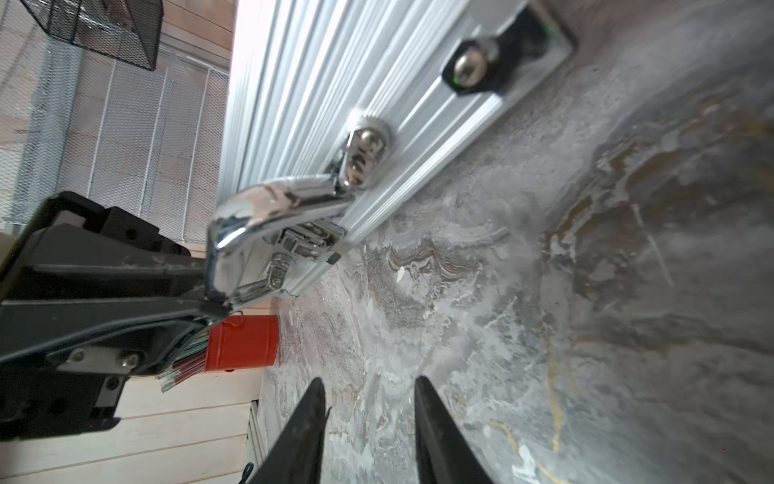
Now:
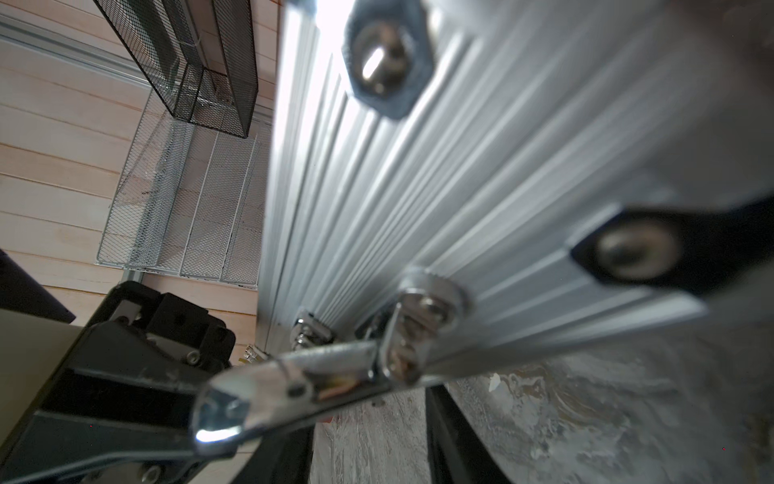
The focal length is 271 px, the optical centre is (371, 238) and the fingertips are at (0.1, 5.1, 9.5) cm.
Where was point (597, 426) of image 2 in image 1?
[463, 277]
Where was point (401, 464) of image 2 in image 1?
[333, 369]
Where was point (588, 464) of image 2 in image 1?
[457, 306]
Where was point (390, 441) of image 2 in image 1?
[323, 356]
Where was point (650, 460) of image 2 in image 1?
[491, 286]
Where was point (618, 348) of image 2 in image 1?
[478, 214]
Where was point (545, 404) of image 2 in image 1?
[433, 276]
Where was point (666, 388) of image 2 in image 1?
[503, 233]
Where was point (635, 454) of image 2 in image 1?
[483, 286]
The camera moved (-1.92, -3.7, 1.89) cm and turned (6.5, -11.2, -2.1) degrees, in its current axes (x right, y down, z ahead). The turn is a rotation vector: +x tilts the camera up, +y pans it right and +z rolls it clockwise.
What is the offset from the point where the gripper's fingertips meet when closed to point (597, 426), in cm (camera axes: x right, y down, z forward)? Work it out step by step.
Same point in image 1: (463, 277)
Lens distortion: small, but non-square pixels can throw off triangulation
Depth by eye ≈ 11.8 cm
Right of the camera ≈ 9.9 cm
Down from the camera ≈ 7.6 cm
Offset = (right, down, depth) - fingertips = (9.9, 7.6, 11.8) - (0.1, 5.1, 9.5) = (9.8, 2.5, 2.3) cm
Is that point where the fingertips would close? no
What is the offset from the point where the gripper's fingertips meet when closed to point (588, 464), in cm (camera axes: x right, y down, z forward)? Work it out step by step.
Same point in image 1: (457, 306)
Lens distortion: small
With the camera's turn undone = (457, 306) rotated by (-6.5, 11.2, 2.1) degrees = (521, 352)
Disparity in y = 352 - 464 = -112 px
Pixels from centre = 352 - 238 = 114 px
Depth = (focal length · move down - pixels from centre · move ahead) / disparity = (271 · (-3.7) - 114 · 1.89) / (-112) = (-1002.7 - 215.46) / (-112) = -1218.16 / (-112) = 10.9 cm
Right of the camera ≈ 8.8 cm
Down from the camera ≈ 8.5 cm
Offset = (right, down, depth) - fingertips = (8.8, 8.5, 10.9) - (0.1, 5.1, 9.5) = (8.7, 3.4, 1.4) cm
Is that point where the fingertips would close? no
